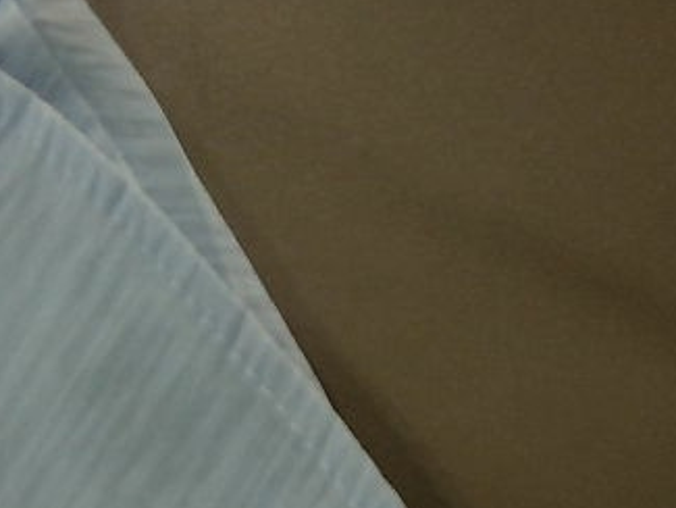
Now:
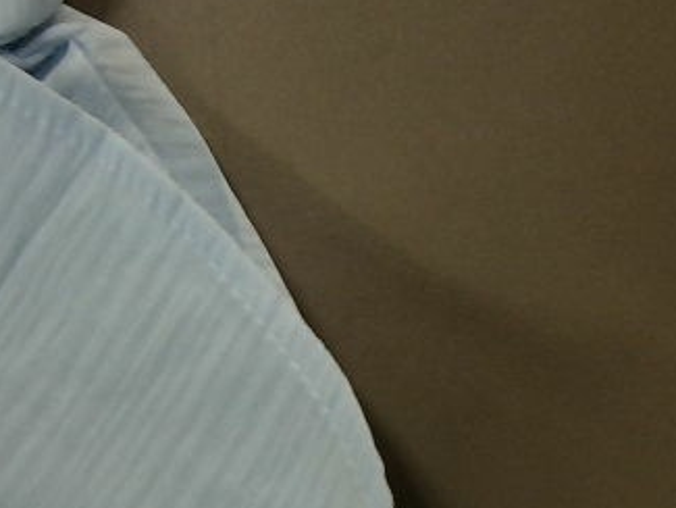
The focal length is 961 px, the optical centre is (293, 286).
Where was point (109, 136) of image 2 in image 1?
[34, 104]
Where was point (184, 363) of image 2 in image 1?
[129, 380]
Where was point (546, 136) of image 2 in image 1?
[578, 104]
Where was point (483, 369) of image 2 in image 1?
[498, 393]
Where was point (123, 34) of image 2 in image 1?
out of view
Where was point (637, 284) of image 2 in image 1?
out of view
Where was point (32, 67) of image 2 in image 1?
out of view
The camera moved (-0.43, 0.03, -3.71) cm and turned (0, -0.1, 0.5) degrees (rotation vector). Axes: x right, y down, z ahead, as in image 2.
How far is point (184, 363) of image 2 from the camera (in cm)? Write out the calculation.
Same point in image 1: (129, 380)
Lens distortion: small
With the camera's turn undone = (129, 380) rotated by (0, 0.1, -0.5) degrees = (132, 381)
Parallax in x = 132 - 184 = -52 px
Pixels from centre = 132 - 293 = -161 px
Depth = (focal length * move right - pixels from centre * move ahead) / parallax = (961 * (-0.43) - (-161) * (-3.71)) / (-52) = (-413.23 - 597.31) / (-52) = -1010.54 / (-52) = 19.4 cm
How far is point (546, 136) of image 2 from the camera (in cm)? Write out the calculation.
Same point in image 1: (578, 104)
Lens distortion: small
With the camera's turn undone = (578, 104) rotated by (0, 0.1, -0.5) degrees = (578, 101)
Parallax in y = 101 - 136 = -35 px
Pixels from centre = 101 - 286 = -185 px
Depth = (focal length * move down - pixels from centre * move ahead) / parallax = (961 * 0.03 - (-185) * (-3.71)) / (-35) = (28.83 - 686.35) / (-35) = -657.52 / (-35) = 18.8 cm
